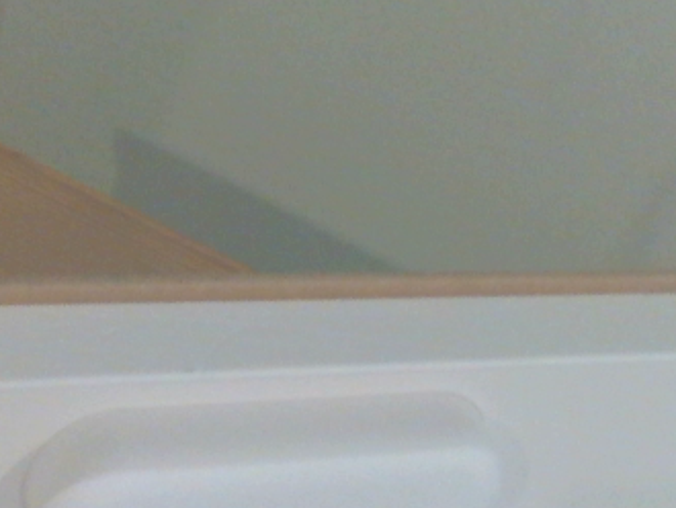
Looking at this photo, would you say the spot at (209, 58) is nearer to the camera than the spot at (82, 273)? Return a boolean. false
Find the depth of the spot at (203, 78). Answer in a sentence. The camera's distance to the spot at (203, 78) comes out to 104.7 centimetres.
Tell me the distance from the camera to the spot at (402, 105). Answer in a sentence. The spot at (402, 105) sits 97.1 centimetres from the camera.
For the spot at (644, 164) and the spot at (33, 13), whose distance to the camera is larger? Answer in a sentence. Comparing how far the spot at (644, 164) and the spot at (33, 13) are from the camera, the farther is the spot at (33, 13).
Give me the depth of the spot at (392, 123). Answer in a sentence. The depth of the spot at (392, 123) is 98.6 centimetres.
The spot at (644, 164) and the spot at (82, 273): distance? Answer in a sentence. The spot at (82, 273) lies at a distance from the spot at (644, 164) of about 45.3 centimetres.
